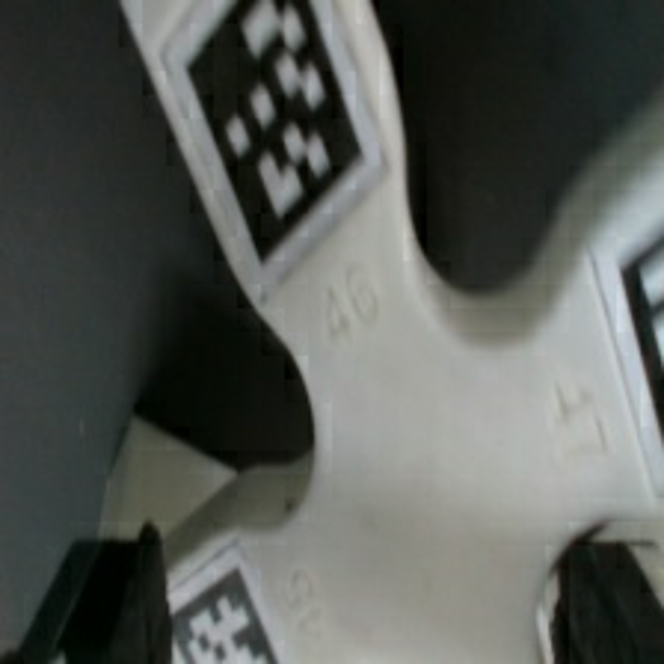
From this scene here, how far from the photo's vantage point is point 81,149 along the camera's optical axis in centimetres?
9.3

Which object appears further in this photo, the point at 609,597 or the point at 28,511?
the point at 28,511

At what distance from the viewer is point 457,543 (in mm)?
80

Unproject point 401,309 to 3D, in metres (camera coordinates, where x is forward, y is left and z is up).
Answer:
(0.073, -0.010, 0.001)

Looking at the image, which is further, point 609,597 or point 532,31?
point 532,31

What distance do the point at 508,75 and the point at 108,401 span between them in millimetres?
106

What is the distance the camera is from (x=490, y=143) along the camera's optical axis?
0.322ft

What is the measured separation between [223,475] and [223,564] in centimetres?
4.1

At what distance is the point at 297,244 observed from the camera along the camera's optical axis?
0.07 meters

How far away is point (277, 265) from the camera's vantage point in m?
0.07

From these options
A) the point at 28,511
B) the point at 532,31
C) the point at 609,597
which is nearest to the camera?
the point at 609,597

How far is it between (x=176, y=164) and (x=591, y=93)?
84 mm

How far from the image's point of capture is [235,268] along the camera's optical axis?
76 mm

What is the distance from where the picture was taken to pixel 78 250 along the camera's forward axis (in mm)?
103

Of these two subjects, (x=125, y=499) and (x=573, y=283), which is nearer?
(x=573, y=283)

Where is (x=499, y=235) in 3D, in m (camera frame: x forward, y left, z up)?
(0.109, -0.038, 0.012)

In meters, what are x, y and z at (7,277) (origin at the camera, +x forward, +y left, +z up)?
(0.105, 0.073, 0.006)

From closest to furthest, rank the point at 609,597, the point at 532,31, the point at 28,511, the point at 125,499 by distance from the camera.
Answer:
1. the point at 609,597
2. the point at 532,31
3. the point at 125,499
4. the point at 28,511

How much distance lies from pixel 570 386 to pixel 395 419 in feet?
0.09

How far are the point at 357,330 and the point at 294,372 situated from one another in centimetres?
5.1

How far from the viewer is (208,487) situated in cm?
12.9

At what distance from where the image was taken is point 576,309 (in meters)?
0.07

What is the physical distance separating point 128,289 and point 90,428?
0.03m
